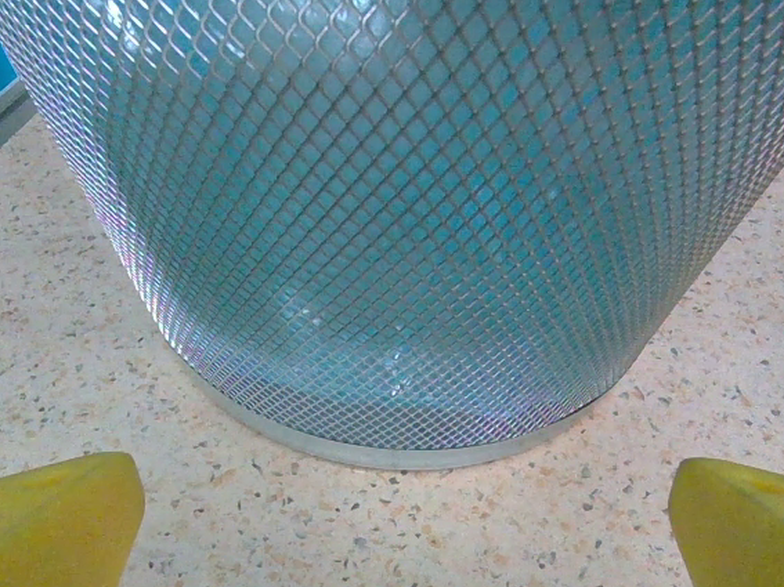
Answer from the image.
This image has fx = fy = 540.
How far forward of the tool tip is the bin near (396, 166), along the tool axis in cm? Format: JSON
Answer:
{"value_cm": 1.8}
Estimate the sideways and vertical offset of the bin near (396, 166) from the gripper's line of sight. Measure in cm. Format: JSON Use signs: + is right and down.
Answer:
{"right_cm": -0.1, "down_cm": -5.1}
